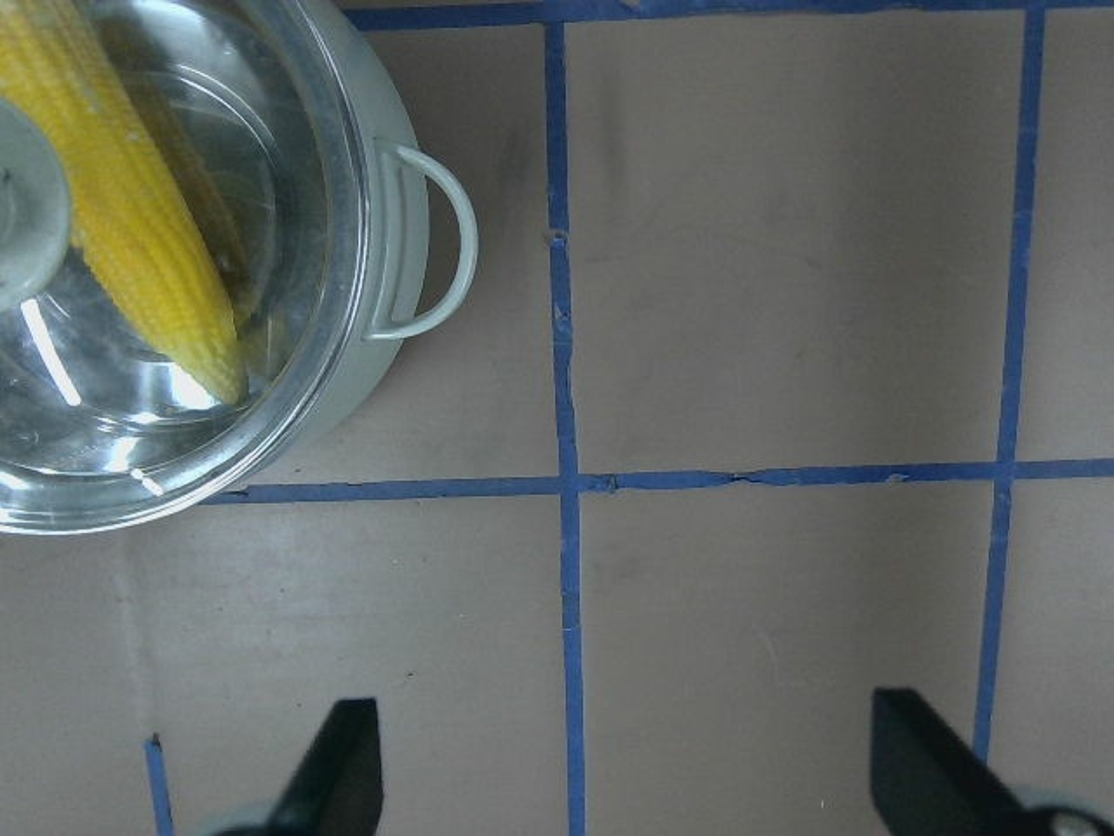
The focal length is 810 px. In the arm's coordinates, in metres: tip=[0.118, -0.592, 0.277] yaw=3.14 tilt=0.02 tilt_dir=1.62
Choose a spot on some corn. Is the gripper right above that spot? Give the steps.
Corn: pixel (150, 225)
Going straight down, the gripper lands at: (583, 458)
Gap right in the picture ≈ -0.172 m
Gap up in the picture ≈ 0.117 m
Picture right, in the arm's axes = (cos(yaw), sin(yaw)) = (cos(3.14), sin(3.14)) = (-1.000, 0.002)
Picture up, in the arm's axes = (-sin(yaw), cos(yaw)) = (-0.002, -1.000)
Move = gap right * picture right + gap up * picture up = -0.172 * (-1.000, 0.002) + 0.117 * (-0.002, -1.000) = (0.172, -0.117) m
Target = tip + move = (0.118, -0.592) + (0.172, -0.117) = (0.290, -0.709) m
Distance to move = sqrt(0.172^2 + (-0.117)^2) = 0.208 m
Lined up (within 0.02 m)? 0.208 >= 0.02, so no
